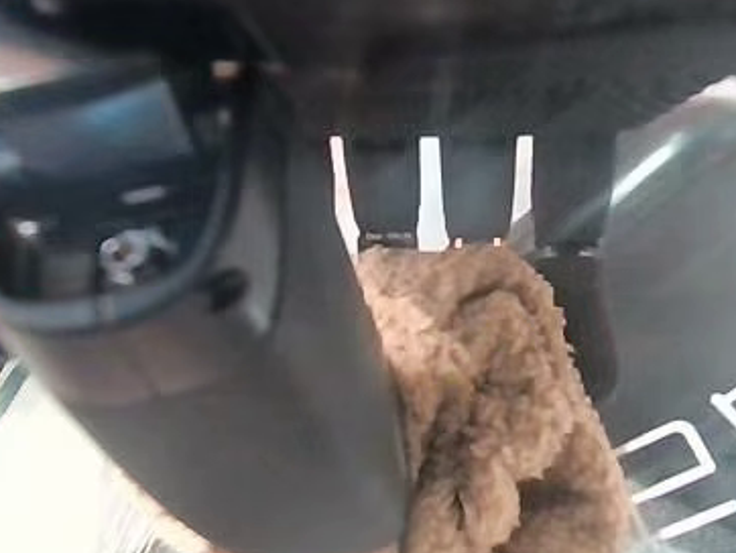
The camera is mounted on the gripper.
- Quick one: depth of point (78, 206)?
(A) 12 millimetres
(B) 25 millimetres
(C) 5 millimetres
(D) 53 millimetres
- (D)
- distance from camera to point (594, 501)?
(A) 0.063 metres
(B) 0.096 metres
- (B)
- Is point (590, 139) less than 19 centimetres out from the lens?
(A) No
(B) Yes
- (B)
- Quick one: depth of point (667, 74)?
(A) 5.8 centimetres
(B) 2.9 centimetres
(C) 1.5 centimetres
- (A)
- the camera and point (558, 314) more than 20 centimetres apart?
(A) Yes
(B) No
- (B)
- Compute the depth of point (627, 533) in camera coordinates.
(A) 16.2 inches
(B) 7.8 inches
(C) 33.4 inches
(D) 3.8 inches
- (D)
